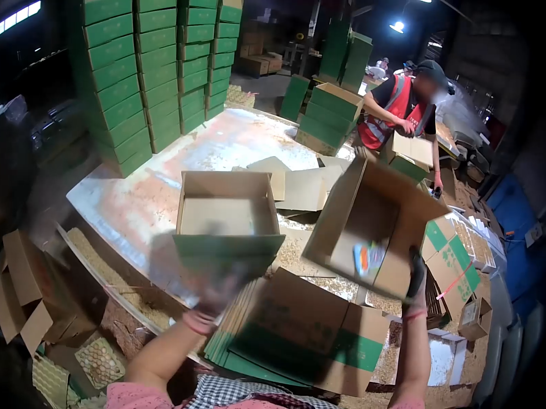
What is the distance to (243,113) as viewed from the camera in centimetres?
131.8

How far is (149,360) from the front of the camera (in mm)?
229

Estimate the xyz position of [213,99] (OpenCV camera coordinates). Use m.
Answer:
(-0.337, -0.625, 1.094)

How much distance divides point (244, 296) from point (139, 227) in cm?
45.9

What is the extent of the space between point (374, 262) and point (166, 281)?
0.576 metres

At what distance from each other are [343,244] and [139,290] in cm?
72.7

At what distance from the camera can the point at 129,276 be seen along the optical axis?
2.143 feet

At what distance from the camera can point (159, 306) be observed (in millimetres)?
617

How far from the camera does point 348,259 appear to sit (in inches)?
14.84

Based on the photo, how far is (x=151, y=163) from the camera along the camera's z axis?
0.869 m

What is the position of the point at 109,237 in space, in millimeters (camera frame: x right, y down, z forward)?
(-596, 127, 589)

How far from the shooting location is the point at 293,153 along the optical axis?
44.15 inches

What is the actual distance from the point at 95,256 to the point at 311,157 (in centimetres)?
119.0

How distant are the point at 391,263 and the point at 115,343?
1538 mm

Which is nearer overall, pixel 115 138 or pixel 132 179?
pixel 115 138

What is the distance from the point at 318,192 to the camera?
2.664ft

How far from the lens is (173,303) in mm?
647

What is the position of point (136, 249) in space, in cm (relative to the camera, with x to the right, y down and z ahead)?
(-46.6, 15.9, 59.7)

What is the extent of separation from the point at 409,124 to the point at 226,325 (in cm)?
120.0
